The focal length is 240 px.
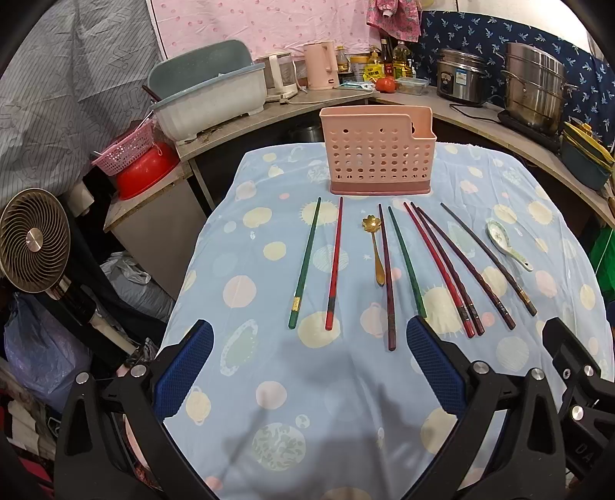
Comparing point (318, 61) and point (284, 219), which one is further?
point (318, 61)

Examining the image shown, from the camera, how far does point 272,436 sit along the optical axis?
6.74 inches

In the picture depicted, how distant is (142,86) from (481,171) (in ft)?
3.09

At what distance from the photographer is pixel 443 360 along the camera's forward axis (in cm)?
7.2

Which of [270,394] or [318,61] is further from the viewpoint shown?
[318,61]

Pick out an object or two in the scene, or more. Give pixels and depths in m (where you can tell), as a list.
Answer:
- fan (34, 240)
- dish rack (210, 92): 0.576 m
- pink perforated utensil holder (379, 154): 0.342 m
- white ceramic spoon (506, 242): 0.272 m
- gold flower spoon (375, 246): 0.320 m
- pink kettle (321, 65): 0.823 m

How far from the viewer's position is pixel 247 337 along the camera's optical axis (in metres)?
0.25

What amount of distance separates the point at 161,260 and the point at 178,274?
0.10m

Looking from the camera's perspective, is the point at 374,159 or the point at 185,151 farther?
the point at 185,151

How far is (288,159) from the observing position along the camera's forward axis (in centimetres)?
52.5

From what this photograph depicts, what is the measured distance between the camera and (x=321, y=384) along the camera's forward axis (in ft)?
0.67

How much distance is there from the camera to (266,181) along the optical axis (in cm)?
47.4

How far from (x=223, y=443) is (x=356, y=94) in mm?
1068

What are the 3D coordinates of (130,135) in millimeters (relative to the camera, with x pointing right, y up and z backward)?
(-584, 373, -546)

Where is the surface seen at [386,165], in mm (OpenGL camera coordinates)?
(127, 137, -355)

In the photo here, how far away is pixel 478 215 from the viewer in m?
0.32

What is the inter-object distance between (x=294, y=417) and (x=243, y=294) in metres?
0.17

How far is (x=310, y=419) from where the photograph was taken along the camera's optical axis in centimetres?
18.1
